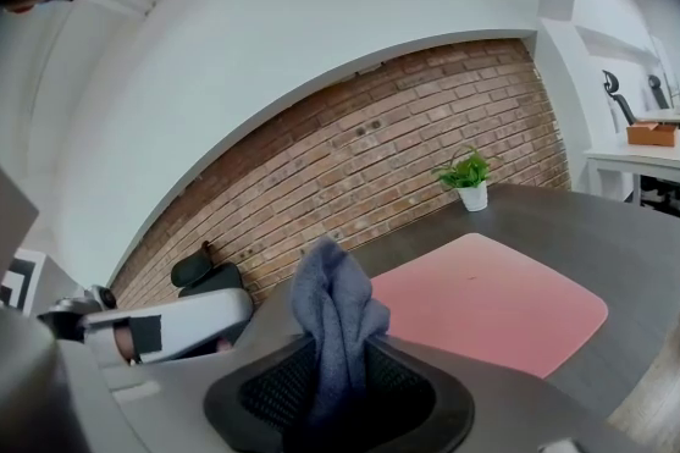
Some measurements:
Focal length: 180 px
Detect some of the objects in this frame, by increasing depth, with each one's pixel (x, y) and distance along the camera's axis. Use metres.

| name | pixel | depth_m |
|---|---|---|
| green potted plant | [468, 176] | 0.539 |
| black office chair | [194, 274] | 0.815 |

